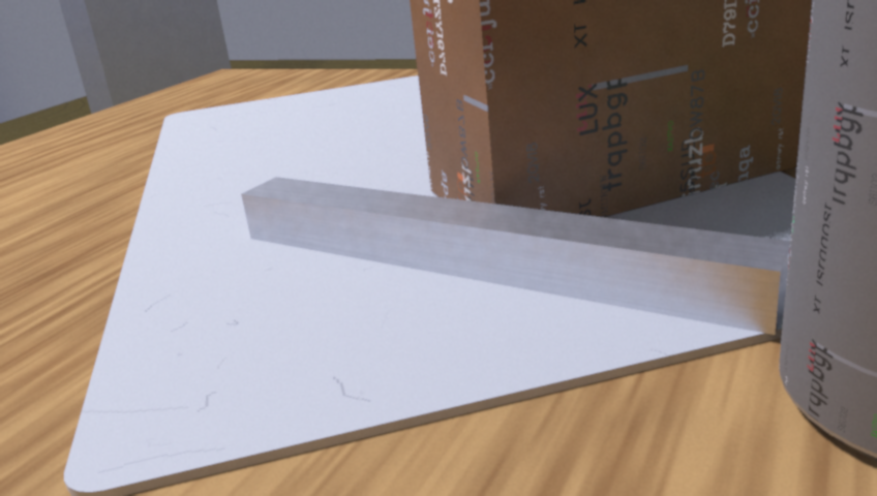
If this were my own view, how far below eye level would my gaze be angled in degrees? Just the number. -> 24
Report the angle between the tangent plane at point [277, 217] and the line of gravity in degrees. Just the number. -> 0
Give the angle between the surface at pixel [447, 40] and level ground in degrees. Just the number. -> 90
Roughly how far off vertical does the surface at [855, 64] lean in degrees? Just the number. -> 0
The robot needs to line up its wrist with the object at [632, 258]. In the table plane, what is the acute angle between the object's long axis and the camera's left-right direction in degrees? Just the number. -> 32
